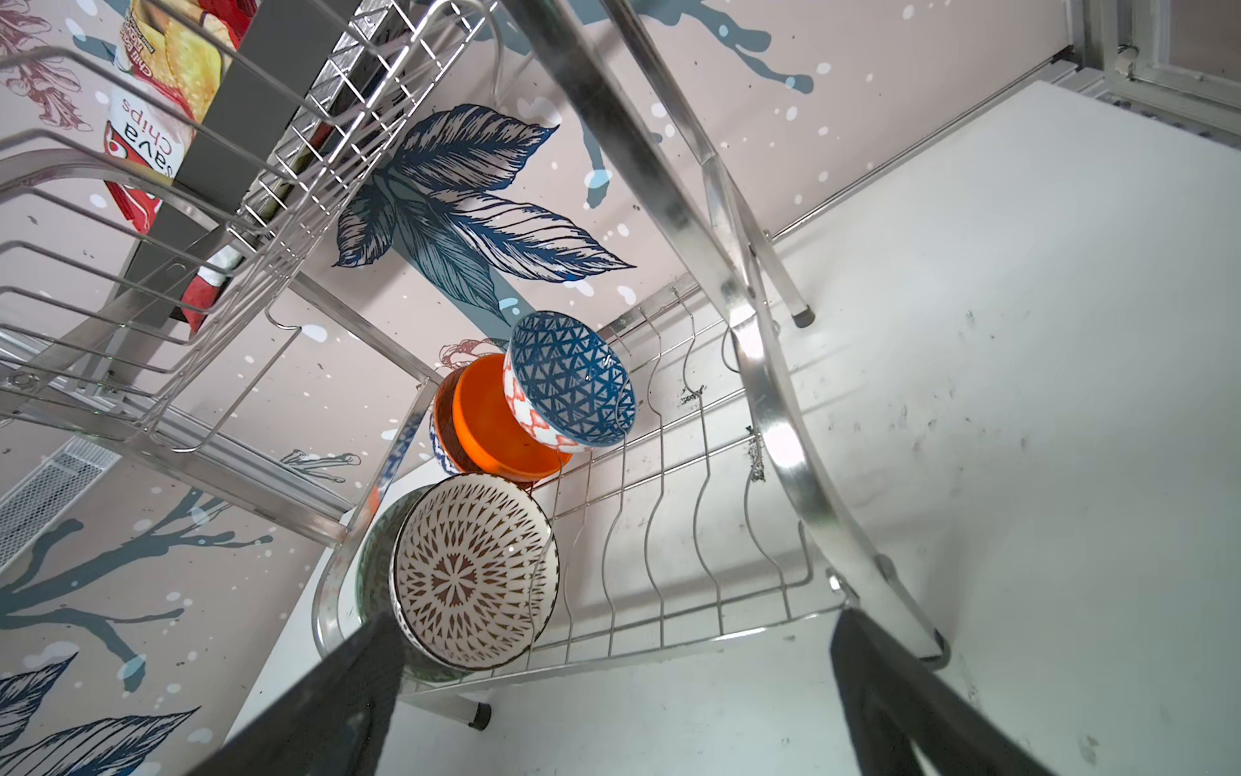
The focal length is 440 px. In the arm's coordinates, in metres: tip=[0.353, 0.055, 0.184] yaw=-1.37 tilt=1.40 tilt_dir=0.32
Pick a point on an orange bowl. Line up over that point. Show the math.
Orange bowl: pixel (496, 431)
Spot straight below the gripper: below the picture
Offset right in the picture ≈ -0.174 m
Offset up in the picture ≈ 0.223 m
Picture right, in the arm's axes = (cos(yaw), sin(yaw)) = (cos(-1.37), sin(-1.37)) = (0.199, -0.980)
Picture up, in the arm's axes = (-sin(yaw), cos(yaw)) = (0.980, 0.199)
Move = offset right × picture right + offset up × picture up = -0.174 × (0.199, -0.980) + 0.223 × (0.980, 0.199) = (0.184, 0.215) m
New position = tip + move = (0.353, 0.055) + (0.184, 0.215) = (0.537, 0.270) m
Distance to move = √(0.184² + 0.215²) = 0.283 m
Lined up before the move (within 0.02 m)? 0.283 ≥ 0.02, so no
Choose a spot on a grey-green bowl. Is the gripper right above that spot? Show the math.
Grey-green bowl: pixel (372, 558)
Spot straight below the gripper: below the picture
Offset right in the picture ≈ -0.205 m
Offset up in the picture ≈ 0.105 m
Picture right, in the arm's axes = (cos(yaw), sin(yaw)) = (cos(-1.37), sin(-1.37)) = (0.199, -0.980)
Picture up, in the arm's axes = (-sin(yaw), cos(yaw)) = (0.980, 0.199)
Move = offset right × picture right + offset up × picture up = -0.205 × (0.199, -0.980) + 0.105 × (0.980, 0.199) = (0.062, 0.222) m
New position = tip + move = (0.353, 0.055) + (0.062, 0.222) = (0.415, 0.277) m
Distance to move = √(0.062² + 0.222²) = 0.230 m
Lined up (within 0.02 m)? 0.230 ≥ 0.02, so no
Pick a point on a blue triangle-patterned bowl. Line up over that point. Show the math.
Blue triangle-patterned bowl: pixel (571, 383)
Spot straight below the gripper: below the picture
Offset right in the picture ≈ -0.114 m
Offset up in the picture ≈ 0.261 m
Picture right, in the arm's axes = (cos(yaw), sin(yaw)) = (cos(-1.37), sin(-1.37)) = (0.199, -0.980)
Picture up, in the arm's axes = (-sin(yaw), cos(yaw)) = (0.980, 0.199)
Move = offset right × picture right + offset up × picture up = -0.114 × (0.199, -0.980) + 0.261 × (0.980, 0.199) = (0.233, 0.164) m
New position = tip + move = (0.353, 0.055) + (0.233, 0.164) = (0.586, 0.219) m
Distance to move = √(0.233² + 0.164²) = 0.285 m
Lined up before the move (within 0.02 m)? 0.285 ≥ 0.02, so no
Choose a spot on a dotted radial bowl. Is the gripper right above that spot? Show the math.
Dotted radial bowl: pixel (470, 571)
Spot straight below the gripper: below the picture
Offset right in the picture ≈ -0.202 m
Offset up in the picture ≈ 0.127 m
Picture right, in the arm's axes = (cos(yaw), sin(yaw)) = (cos(-1.37), sin(-1.37)) = (0.199, -0.980)
Picture up, in the arm's axes = (-sin(yaw), cos(yaw)) = (0.980, 0.199)
Move = offset right × picture right + offset up × picture up = -0.202 × (0.199, -0.980) + 0.127 × (0.980, 0.199) = (0.084, 0.223) m
New position = tip + move = (0.353, 0.055) + (0.084, 0.223) = (0.437, 0.278) m
Distance to move = √(0.084² + 0.223²) = 0.238 m
Lined up (within 0.02 m)? 0.238 ≥ 0.02, so no
